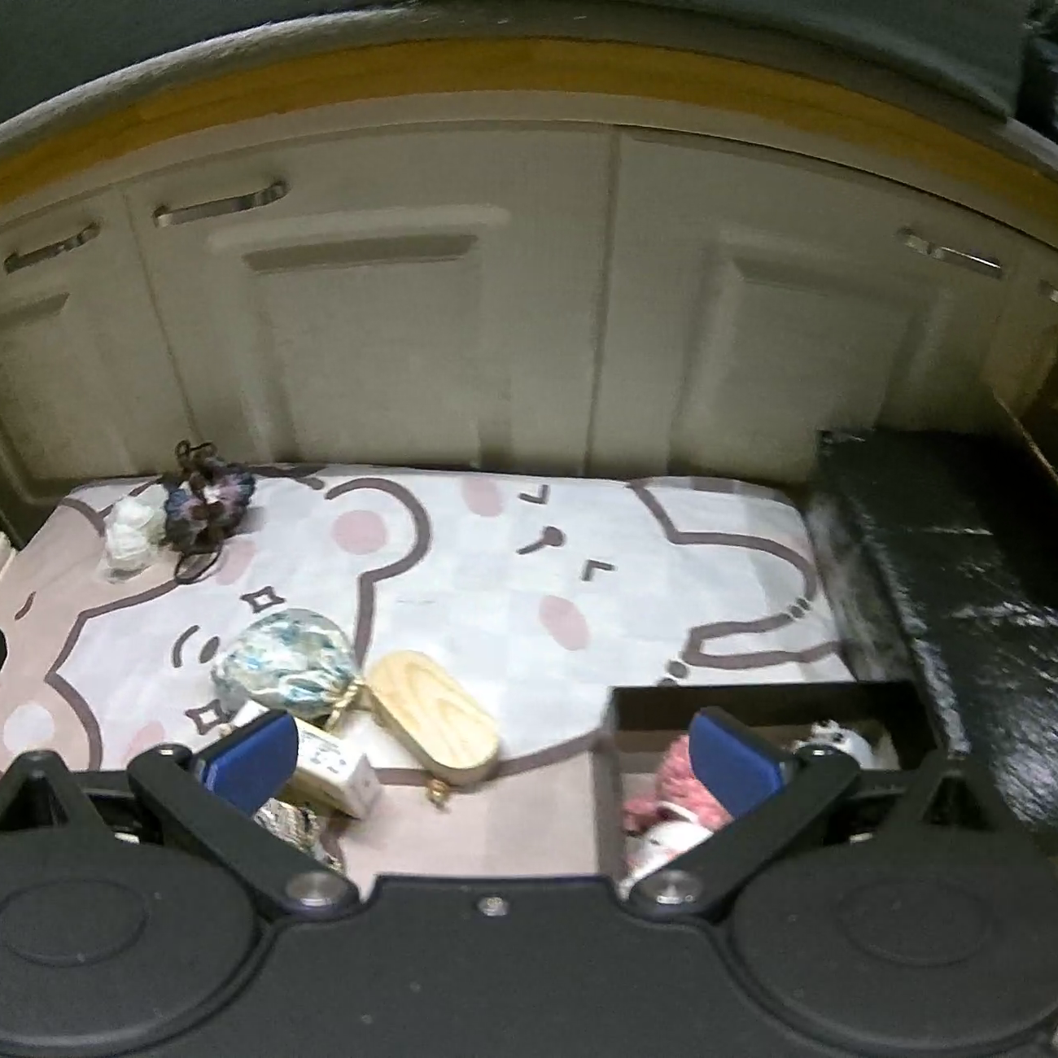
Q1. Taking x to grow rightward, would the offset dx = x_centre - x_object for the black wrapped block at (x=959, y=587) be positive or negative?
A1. negative

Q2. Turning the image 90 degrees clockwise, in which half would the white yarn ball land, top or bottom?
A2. top

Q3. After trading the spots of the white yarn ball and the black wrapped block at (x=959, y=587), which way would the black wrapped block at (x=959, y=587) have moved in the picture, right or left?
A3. left

